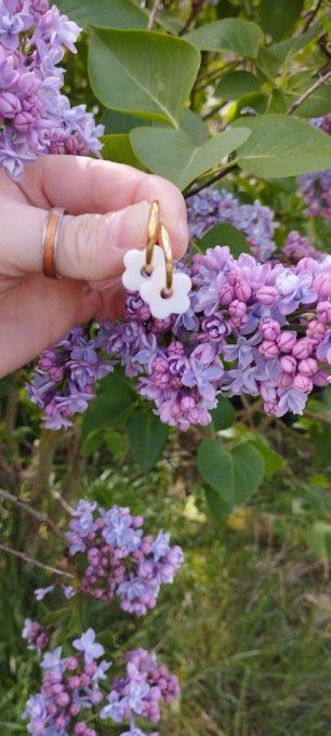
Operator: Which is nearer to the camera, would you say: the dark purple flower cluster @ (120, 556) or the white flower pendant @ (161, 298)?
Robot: white flower pendant
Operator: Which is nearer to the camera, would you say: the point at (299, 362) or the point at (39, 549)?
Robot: point at (299, 362)
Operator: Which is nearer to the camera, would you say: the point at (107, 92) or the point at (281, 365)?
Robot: point at (281, 365)
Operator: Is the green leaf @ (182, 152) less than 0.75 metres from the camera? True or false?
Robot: True.
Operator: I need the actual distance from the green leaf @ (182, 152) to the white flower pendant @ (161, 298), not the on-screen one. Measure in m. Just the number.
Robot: 0.07
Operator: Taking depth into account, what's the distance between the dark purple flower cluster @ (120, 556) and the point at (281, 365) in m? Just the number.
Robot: 0.23
